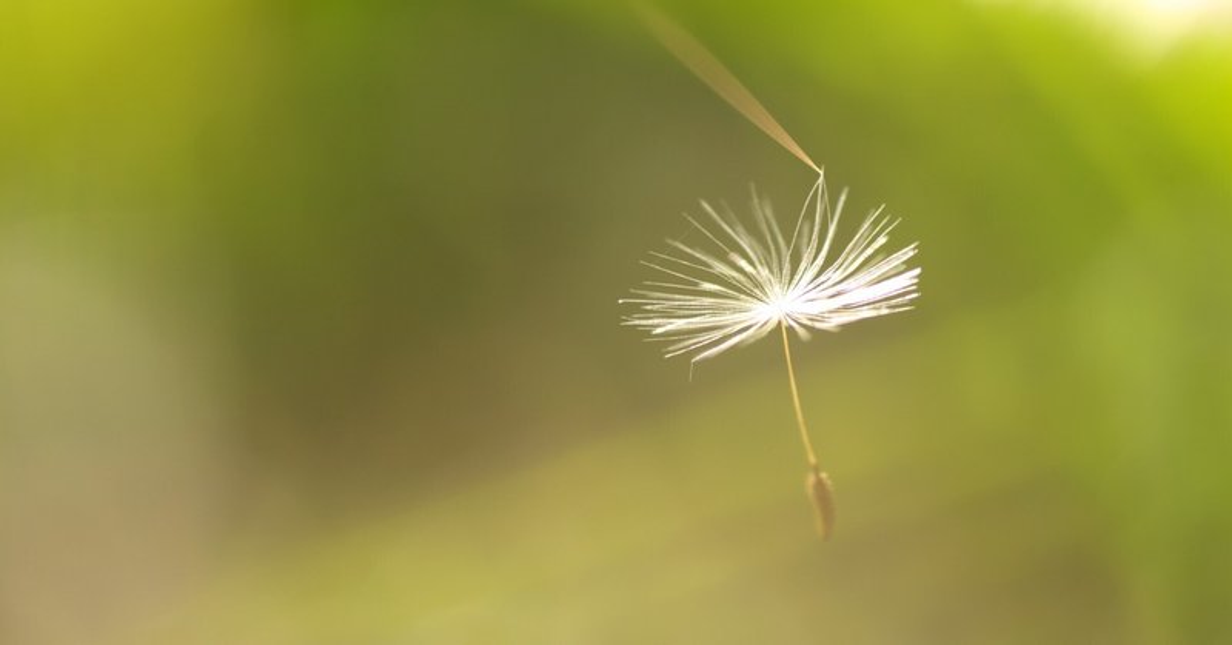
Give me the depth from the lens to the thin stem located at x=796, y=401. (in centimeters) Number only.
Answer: 7.5
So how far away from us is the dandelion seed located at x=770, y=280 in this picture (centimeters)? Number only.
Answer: 6.7
